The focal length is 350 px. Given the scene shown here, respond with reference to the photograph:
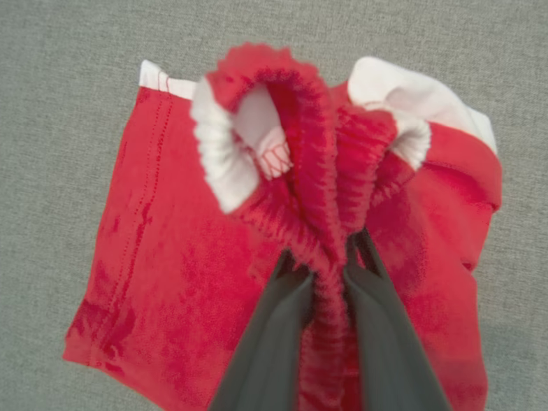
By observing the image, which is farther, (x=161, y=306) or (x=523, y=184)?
(x=161, y=306)

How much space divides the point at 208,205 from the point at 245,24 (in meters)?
0.102

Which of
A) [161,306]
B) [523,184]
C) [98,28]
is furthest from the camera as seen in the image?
[98,28]

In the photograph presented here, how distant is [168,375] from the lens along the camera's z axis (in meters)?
0.187

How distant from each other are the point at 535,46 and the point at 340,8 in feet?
0.344

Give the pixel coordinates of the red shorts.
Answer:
(160, 247)

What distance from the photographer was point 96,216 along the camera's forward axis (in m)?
0.204

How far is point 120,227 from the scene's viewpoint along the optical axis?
196 mm

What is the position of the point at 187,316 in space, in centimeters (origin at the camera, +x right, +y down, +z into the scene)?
(-4.3, 5.6, 18.2)

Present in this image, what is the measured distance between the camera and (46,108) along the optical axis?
21.2 centimetres

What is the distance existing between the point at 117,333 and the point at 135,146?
10.1 cm

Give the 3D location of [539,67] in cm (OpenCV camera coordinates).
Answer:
(13.7, -7.1, 15.9)

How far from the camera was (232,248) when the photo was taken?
6.89 inches

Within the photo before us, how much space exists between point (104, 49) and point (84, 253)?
0.117m

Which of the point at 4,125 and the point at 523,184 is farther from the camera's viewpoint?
the point at 4,125

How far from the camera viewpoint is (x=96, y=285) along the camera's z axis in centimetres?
19.9

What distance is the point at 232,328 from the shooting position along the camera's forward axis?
0.569 ft

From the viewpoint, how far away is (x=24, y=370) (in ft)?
0.720
